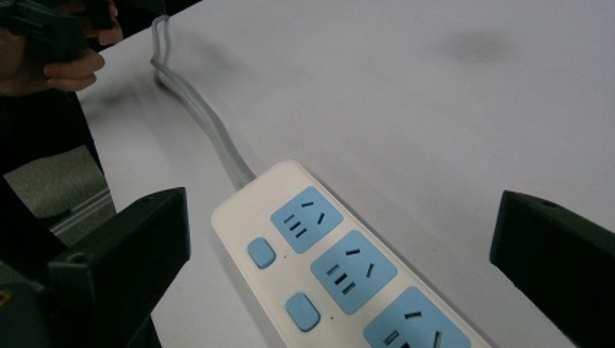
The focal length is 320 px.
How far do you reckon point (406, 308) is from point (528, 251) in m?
I'd say 0.080m.
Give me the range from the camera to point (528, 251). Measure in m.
Roughly 0.079m from the viewpoint.
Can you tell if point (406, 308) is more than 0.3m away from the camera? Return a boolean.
False
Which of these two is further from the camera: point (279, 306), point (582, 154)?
Point (582, 154) is deeper.
